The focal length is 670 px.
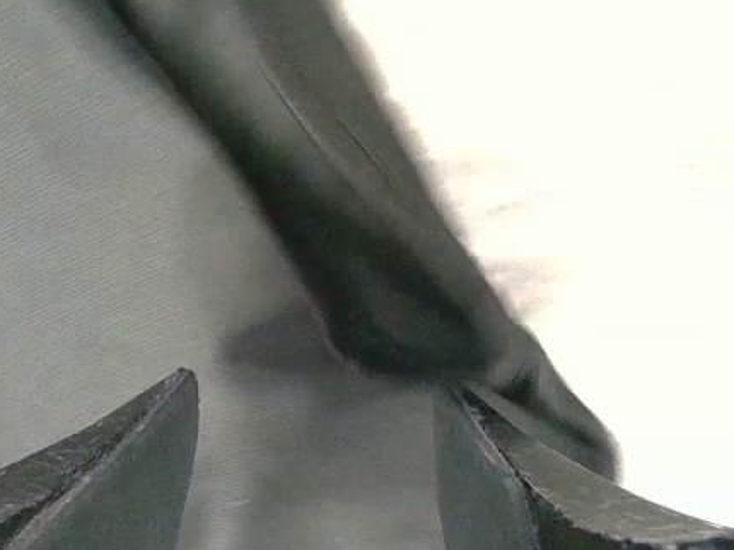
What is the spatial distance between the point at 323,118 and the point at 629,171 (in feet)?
0.210

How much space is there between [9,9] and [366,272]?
0.295 ft

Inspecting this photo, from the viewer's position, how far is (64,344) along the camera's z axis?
6.24 inches

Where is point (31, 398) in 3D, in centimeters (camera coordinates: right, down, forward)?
(-8.5, 3.1, 16.4)

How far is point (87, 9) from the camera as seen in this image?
133 millimetres

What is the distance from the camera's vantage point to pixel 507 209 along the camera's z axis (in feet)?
0.478

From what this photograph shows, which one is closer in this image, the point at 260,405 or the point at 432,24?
the point at 432,24

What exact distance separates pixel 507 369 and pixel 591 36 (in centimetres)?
7.1

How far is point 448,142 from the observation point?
0.462 feet

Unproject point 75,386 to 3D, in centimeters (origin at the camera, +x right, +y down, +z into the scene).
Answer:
(-7.3, 2.8, 16.2)

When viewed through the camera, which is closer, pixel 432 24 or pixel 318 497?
pixel 432 24

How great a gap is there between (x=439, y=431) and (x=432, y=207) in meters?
0.047

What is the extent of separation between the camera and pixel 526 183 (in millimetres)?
144

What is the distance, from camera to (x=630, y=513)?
0.074 m

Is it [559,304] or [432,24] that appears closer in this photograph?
[432,24]

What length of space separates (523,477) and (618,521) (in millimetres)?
19

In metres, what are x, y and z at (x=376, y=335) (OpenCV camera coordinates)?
(0.002, 0.014, 0.152)

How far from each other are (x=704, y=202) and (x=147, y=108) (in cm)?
11.8

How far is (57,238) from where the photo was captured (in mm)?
149

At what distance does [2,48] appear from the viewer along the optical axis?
13.5 centimetres

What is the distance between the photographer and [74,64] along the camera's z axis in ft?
0.447
